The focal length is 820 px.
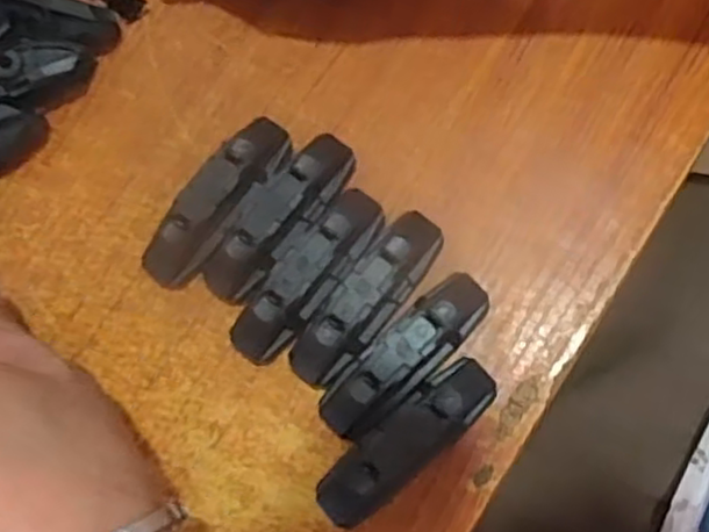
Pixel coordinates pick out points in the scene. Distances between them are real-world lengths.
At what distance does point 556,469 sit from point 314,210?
190 mm

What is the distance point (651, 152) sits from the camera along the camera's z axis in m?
0.314

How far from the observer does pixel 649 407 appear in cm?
40.7

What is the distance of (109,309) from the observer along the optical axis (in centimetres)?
32.9

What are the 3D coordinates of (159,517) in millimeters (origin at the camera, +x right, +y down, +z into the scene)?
(-55, 71, 248)

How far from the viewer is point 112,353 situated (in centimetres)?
32.5

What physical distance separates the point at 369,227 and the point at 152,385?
9.9 cm

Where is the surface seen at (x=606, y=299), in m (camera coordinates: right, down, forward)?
(0.096, 0.013, 0.306)

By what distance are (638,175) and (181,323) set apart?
0.609 ft

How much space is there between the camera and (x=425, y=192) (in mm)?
322

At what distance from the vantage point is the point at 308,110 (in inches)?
13.21

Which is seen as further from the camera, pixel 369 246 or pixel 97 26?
pixel 97 26

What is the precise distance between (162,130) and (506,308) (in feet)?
0.511

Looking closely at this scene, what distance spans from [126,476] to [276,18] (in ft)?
0.638

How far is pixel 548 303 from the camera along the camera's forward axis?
0.308 meters

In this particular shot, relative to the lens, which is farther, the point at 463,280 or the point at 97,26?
the point at 97,26

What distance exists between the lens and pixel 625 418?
0.409 meters

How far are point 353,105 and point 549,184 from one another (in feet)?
0.280

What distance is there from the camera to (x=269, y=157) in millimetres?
321

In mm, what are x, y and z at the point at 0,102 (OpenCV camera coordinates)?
(-133, -62, 328)

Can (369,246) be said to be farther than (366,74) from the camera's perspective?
No
